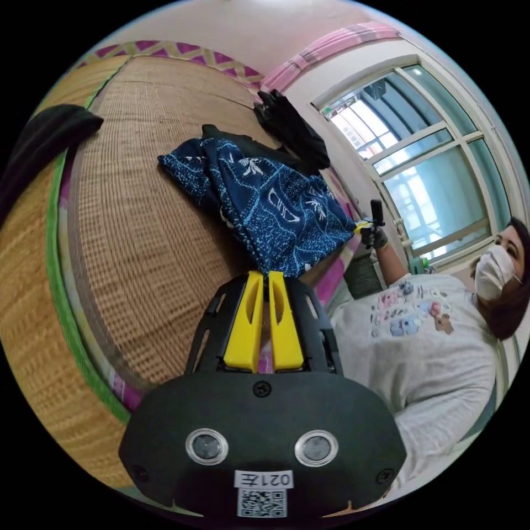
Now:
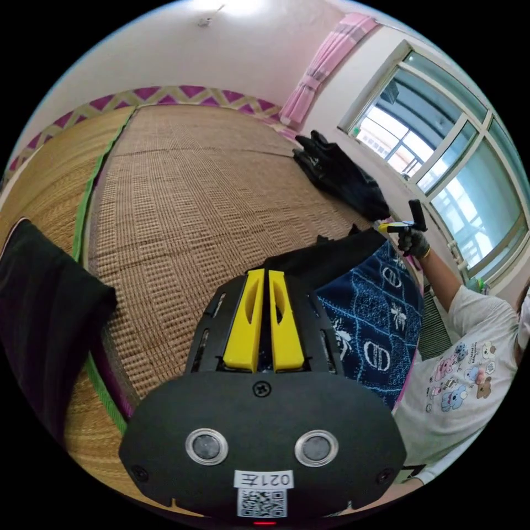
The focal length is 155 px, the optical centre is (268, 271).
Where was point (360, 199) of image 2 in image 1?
[301, 144]
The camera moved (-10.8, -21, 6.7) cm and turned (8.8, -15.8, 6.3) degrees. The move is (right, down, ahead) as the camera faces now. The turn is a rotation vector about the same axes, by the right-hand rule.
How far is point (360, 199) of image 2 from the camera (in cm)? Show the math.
Match in image 1: (301, 144)
Lens distortion: too large to triangulate
Estimated depth: about 47.6 cm
